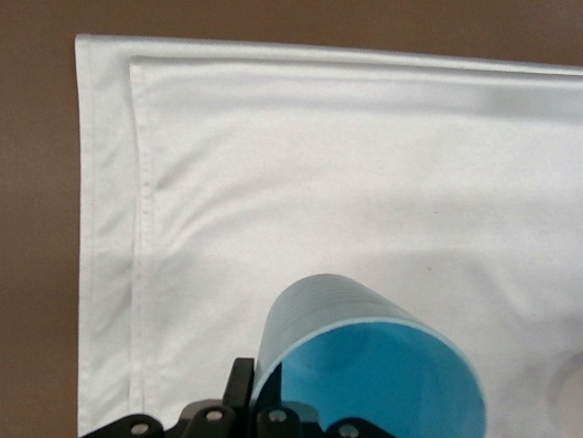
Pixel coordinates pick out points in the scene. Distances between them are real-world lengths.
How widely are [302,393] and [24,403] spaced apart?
0.888ft

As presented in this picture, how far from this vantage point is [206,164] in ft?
1.115

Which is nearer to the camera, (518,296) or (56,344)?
(56,344)

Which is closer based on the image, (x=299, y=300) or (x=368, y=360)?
(x=299, y=300)

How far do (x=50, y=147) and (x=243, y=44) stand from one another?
0.170 m

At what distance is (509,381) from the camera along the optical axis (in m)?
0.374

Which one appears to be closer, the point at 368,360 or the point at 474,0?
the point at 368,360

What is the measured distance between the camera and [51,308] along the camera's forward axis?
1.102 feet

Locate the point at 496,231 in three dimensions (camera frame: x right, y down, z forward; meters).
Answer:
(0.174, 0.011, 0.365)

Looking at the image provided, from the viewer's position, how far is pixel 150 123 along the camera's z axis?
13.12 inches

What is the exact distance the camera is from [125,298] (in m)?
0.340

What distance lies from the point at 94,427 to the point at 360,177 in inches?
11.90

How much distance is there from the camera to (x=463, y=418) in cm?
14.8

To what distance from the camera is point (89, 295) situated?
1.106 ft

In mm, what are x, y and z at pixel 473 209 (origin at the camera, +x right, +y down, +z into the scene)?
(153, -8, 362)

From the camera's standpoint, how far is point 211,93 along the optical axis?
1.103 feet

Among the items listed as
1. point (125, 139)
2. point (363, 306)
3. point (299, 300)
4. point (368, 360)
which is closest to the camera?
point (363, 306)

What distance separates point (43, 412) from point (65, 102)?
0.825 ft

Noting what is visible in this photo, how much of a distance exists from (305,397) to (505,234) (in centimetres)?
25.2

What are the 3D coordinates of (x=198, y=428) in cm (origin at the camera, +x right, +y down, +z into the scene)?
(-2.4, 5.5, 10.9)

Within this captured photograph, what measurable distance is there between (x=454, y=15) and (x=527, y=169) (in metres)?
0.140

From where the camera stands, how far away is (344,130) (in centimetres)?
34.8

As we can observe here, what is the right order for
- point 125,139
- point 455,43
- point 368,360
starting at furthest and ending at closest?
point 455,43 → point 125,139 → point 368,360
